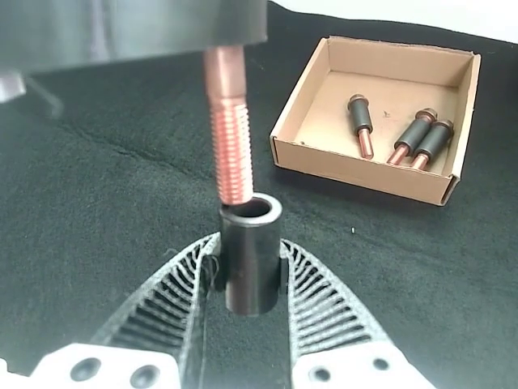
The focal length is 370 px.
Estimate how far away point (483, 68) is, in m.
0.384
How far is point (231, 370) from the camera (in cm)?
25.9
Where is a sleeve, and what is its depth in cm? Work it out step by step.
Location: (252, 276)
Endpoints: (244, 316), (254, 194)
Size in the image = sqrt((254 - 244)^2 + (316 - 194)^2) = 122 px
Physical size: about 4.1 cm
Depth = focal length * physical size / size in the image = 370 * 4.1 / 122 = 12.4 cm
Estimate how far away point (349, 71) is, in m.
0.400
